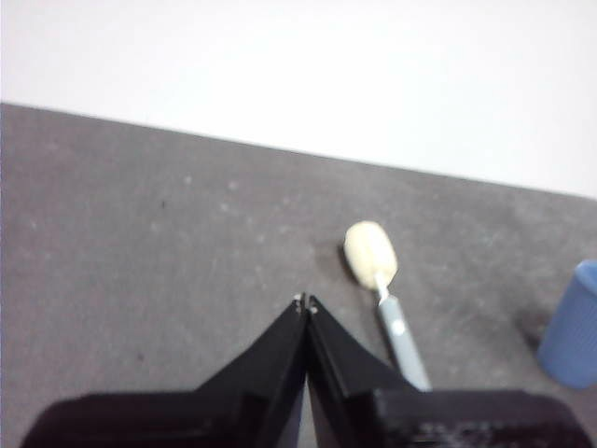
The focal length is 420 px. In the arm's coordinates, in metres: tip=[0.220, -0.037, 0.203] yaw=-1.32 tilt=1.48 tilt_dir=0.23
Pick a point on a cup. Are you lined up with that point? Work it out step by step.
Cup: at (575, 327)
Where the gripper would land if it went straight down: below the picture
Error right in the picture ≈ 0.297 m
Error up in the picture ≈ 0.230 m
Picture right, in the arm's axes = (cos(yaw), sin(yaw)) = (cos(-1.32), sin(-1.32)) = (0.248, -0.969)
Picture up, in the arm's axes = (-sin(yaw), cos(yaw)) = (0.969, 0.248)
Move = error right · picture right + error up · picture up = 0.297 · (0.248, -0.969) + 0.230 · (0.969, 0.248) = (0.297, -0.231) m
New position = tip + move = (0.220, -0.037) + (0.297, -0.231) = (0.517, -0.268) m
Length of the move = √(0.297² + (-0.231)²) = 0.376 m
Lined up (within 0.02 m)? 0.376 ≥ 0.02, so no
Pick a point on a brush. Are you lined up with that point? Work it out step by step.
Brush: at (377, 281)
Where the gripper would land if it went straight down: below the picture
Error right in the picture ≈ 0.119 m
Error up in the picture ≈ 0.297 m
Picture right, in the arm's axes = (cos(yaw), sin(yaw)) = (cos(-1.32), sin(-1.32)) = (0.248, -0.969)
Picture up, in the arm's axes = (-sin(yaw), cos(yaw)) = (0.969, 0.248)
Move = error right · picture right + error up · picture up = 0.119 · (0.248, -0.969) + 0.297 · (0.969, 0.248) = (0.317, -0.042) m
New position = tip + move = (0.220, -0.037) + (0.317, -0.042) = (0.537, -0.079) m
Length of the move = √(0.317² + (-0.042)²) = 0.320 m
Lined up (within 0.02 m)? 0.320 ≥ 0.02, so no
